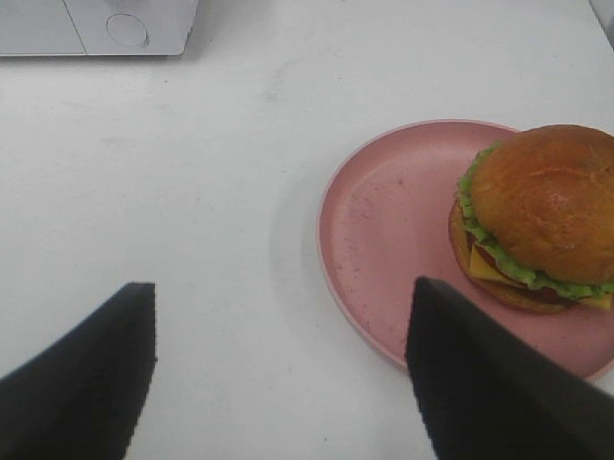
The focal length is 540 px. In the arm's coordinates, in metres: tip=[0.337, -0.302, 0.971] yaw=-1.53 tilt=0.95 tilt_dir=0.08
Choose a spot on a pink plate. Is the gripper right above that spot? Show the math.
Pink plate: pixel (390, 222)
Going straight down, the gripper lands at: (293, 458)
Offset right in the picture: about 0.074 m
Offset up in the picture: about 0.155 m
Picture right, in the arm's axes = (cos(yaw), sin(yaw)) = (cos(-1.53), sin(-1.53)) = (0.041, -0.999)
Picture up, in the arm's axes = (-sin(yaw), cos(yaw)) = (0.999, 0.041)
Move = offset right * picture right + offset up * picture up = 0.074 * (0.041, -0.999) + 0.155 * (0.999, 0.041) = (0.158, -0.068) m
Goal = tip + move = (0.337, -0.302) + (0.158, -0.068) = (0.495, -0.370) m
Distance to move = sqrt(0.158^2 + (-0.068)^2) = 0.172 m
Lined up (within 0.02 m)? 0.172 >= 0.02, so no
